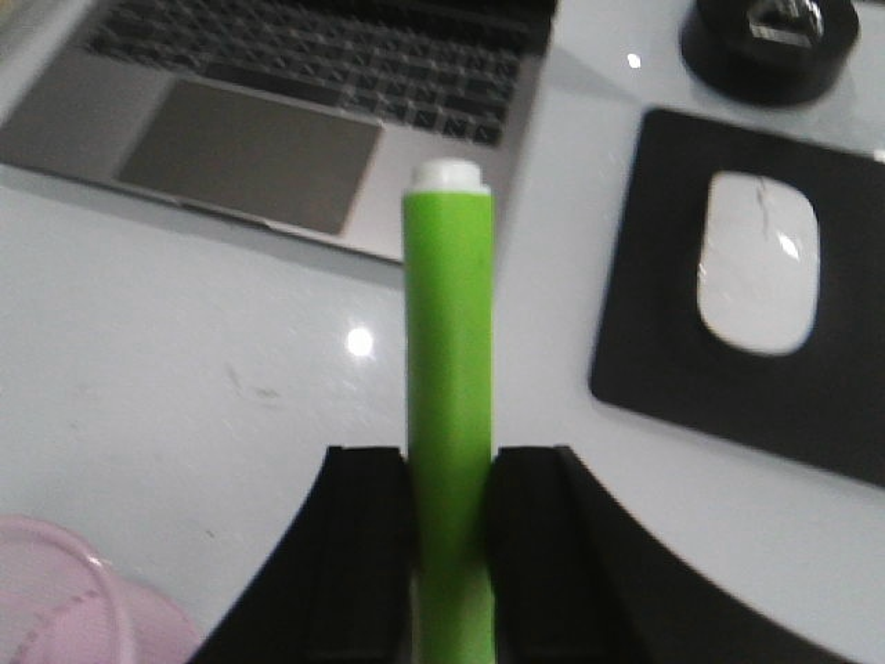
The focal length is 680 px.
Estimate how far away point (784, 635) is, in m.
0.067
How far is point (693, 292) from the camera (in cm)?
36.9
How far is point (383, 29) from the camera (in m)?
0.457
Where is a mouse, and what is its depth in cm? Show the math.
Pixel: (761, 245)
Edges: (700, 256), (819, 273)
Size in the image = sqrt((819 - 700)^2 + (273 - 256)^2) = 120 px
Actual size: about 5.9 cm
Depth = focal length * actual size / size in the image = 680 * 5.9 / 120 = 33.4 cm
